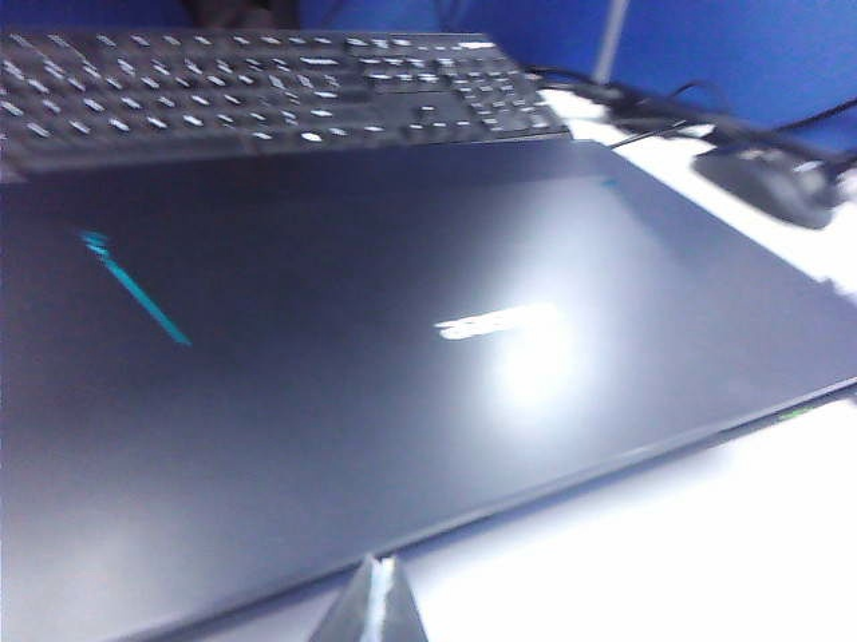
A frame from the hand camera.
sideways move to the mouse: 23.4 cm right
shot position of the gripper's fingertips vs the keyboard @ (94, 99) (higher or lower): Lower
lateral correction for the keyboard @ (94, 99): Left
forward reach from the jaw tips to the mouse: 32.4 cm
